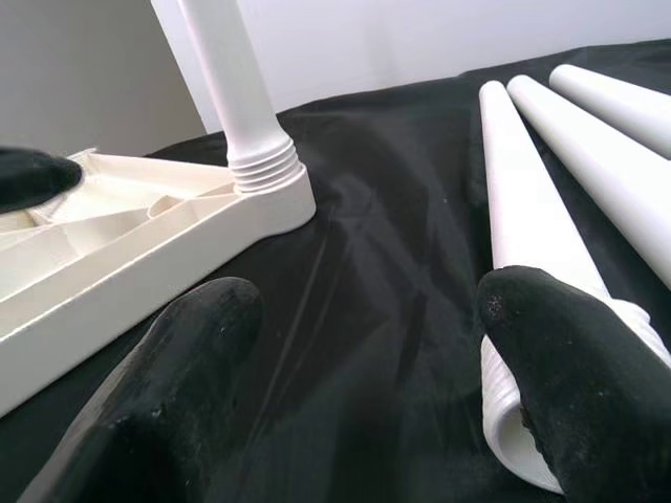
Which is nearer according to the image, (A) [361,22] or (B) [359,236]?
(B) [359,236]

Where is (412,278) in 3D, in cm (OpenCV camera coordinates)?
(3.7, 1.5, 20.1)

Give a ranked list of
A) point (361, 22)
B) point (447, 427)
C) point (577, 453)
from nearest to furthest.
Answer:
point (577, 453), point (447, 427), point (361, 22)

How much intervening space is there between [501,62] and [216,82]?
1.283ft

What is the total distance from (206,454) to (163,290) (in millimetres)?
185

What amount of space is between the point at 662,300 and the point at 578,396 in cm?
11.6

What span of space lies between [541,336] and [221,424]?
0.188ft

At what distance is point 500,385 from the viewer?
0.335 feet

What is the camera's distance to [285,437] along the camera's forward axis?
14.6cm

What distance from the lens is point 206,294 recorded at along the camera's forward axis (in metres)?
0.09

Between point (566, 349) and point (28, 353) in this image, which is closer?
point (566, 349)

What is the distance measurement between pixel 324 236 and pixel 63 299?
0.500 feet

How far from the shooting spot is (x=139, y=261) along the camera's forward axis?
22.3 cm

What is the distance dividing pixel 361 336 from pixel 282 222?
117 millimetres

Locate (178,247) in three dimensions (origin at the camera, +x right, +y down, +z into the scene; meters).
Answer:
(-0.087, 0.001, 0.237)

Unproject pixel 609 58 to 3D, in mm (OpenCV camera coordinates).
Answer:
(285, -195, 440)

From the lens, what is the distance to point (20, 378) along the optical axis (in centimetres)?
19.4

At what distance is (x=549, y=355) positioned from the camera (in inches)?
2.79

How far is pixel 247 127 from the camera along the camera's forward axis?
0.24 metres

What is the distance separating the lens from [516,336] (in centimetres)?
8.2

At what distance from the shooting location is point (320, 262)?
23.6cm

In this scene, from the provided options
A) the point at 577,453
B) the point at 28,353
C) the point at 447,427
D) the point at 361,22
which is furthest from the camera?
the point at 361,22

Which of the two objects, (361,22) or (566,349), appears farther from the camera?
(361,22)
